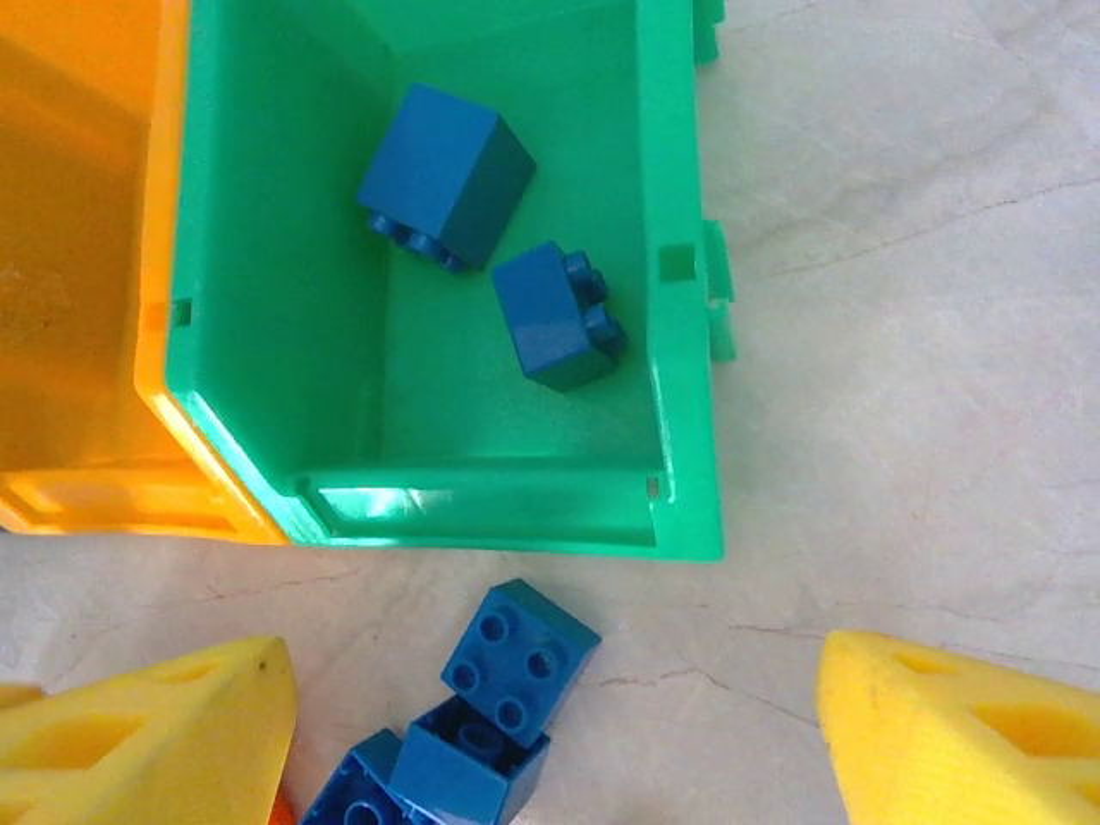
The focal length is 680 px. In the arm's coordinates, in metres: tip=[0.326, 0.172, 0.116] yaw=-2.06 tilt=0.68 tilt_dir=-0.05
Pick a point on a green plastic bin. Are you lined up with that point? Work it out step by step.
Green plastic bin: at (349, 373)
Spot straight below the gripper: (670, 591)
Gap right in the image: about -0.089 m
Gap up in the image: about 0.063 m
Image right, in the arm's axes = (cos(yaw), sin(yaw)) = (cos(-2.06), sin(-2.06)) = (-0.470, -0.883)
Image up, in the arm's axes = (-sin(yaw), cos(yaw)) = (0.883, -0.470)
Move = gap right * image right + gap up * image up = -0.089 * (-0.470, -0.883) + 0.063 * (0.883, -0.470) = (0.097, 0.049) m
Target = tip + move = (0.326, 0.172) + (0.097, 0.049) = (0.423, 0.221) m
Length of the move = sqrt(0.097^2 + 0.049^2) = 0.109 m
Lined up (within 0.02 m)? 0.109 >= 0.02, so no
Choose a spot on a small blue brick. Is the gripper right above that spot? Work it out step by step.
Small blue brick: at (521, 653)
Spot straight below the gripper: (670, 591)
Gap right in the image: about -0.037 m
Gap up in the image: about -0.016 m
Image right, in the arm's axes = (cos(yaw), sin(yaw)) = (cos(-2.06), sin(-2.06)) = (-0.470, -0.883)
Image up, in the arm's axes = (-sin(yaw), cos(yaw)) = (0.883, -0.470)
Move = gap right * image right + gap up * image up = -0.037 * (-0.470, -0.883) + (-0.016) * (0.883, -0.470) = (0.003, 0.040) m
Target = tip + move = (0.326, 0.172) + (0.003, 0.040) = (0.329, 0.212) m
Length of the move = sqrt(0.003^2 + 0.040^2) = 0.040 m
Lined up (within 0.02 m)? 0.040 >= 0.02, so no
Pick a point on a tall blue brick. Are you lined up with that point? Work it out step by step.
Tall blue brick: at (356, 798)
Spot straight below the gripper: (670, 591)
Gap right in the image: about -0.090 m
Gap up in the image: about -0.060 m
Image right, in the arm's axes = (cos(yaw), sin(yaw)) = (cos(-2.06), sin(-2.06)) = (-0.470, -0.883)
Image up, in the arm's axes = (-sin(yaw), cos(yaw)) = (0.883, -0.470)
Move = gap right * image right + gap up * image up = -0.090 * (-0.470, -0.883) + (-0.060) * (0.883, -0.470) = (-0.011, 0.108) m
Target = tip + move = (0.326, 0.172) + (-0.011, 0.108) = (0.315, 0.280) m
Length of the move = sqrt((-0.011)^2 + 0.108^2) = 0.109 m
Lined up (within 0.02 m)? 0.109 >= 0.02, so no
